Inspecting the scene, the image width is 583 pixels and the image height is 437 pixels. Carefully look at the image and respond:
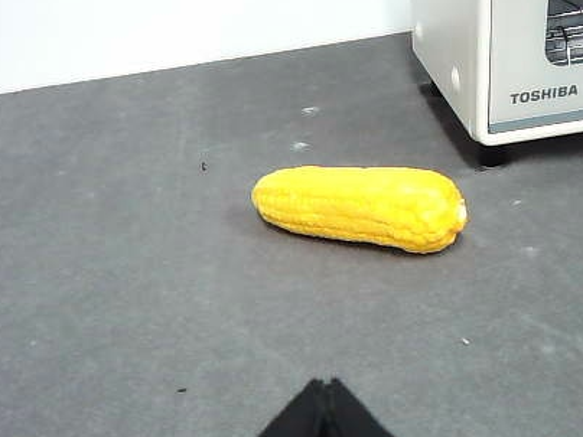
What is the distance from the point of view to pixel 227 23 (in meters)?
0.74

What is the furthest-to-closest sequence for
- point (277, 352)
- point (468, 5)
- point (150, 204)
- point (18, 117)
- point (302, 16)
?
point (302, 16) > point (18, 117) > point (150, 204) > point (468, 5) > point (277, 352)

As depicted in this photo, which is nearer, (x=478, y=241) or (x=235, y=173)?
(x=478, y=241)

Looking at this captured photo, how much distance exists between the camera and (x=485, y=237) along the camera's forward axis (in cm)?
36.6

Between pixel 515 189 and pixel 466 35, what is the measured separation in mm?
98

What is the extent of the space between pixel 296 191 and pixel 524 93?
15.0 cm

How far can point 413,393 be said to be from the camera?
272 mm

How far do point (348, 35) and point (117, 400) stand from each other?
1.830ft

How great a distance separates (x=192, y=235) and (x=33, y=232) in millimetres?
115

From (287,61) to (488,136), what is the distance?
34.5 cm

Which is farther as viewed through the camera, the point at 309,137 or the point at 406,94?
the point at 406,94

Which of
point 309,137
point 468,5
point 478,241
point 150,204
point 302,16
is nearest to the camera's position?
point 478,241

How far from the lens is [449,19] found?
438 millimetres

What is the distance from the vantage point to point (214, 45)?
2.444 feet

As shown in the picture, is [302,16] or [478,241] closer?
[478,241]

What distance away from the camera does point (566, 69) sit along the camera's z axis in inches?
15.25

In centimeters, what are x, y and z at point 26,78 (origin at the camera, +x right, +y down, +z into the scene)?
(-28.5, -15.0, 74.2)

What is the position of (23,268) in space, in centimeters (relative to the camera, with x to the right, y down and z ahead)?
(-16.3, 3.1, 41.0)

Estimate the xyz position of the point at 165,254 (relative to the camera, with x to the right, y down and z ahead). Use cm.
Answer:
(-7.6, 2.2, 40.0)

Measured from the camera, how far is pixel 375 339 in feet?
1.00

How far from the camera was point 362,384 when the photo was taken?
28.1 cm

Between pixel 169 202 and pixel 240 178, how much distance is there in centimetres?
5.4

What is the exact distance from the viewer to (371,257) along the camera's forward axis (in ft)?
1.20
